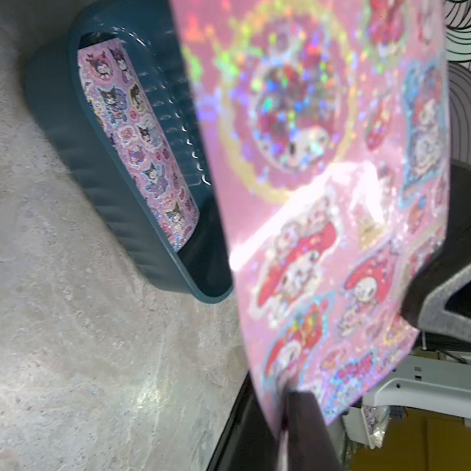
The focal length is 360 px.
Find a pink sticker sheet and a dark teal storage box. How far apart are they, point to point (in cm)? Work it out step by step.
Pink sticker sheet: pixel (110, 82), depth ≈ 29.2 cm
Dark teal storage box: pixel (89, 148), depth ≈ 23.8 cm
Offset across the image ≈ 5.9 cm
Depth offset = 29.2 − 23.8 = 5.4 cm
Straight-line distance = √(offset across the image² + depth offset²) = √(5.9² + 5.4²) = 8.0 cm
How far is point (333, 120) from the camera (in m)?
0.073
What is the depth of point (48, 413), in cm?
24.7
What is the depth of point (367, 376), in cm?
12.0
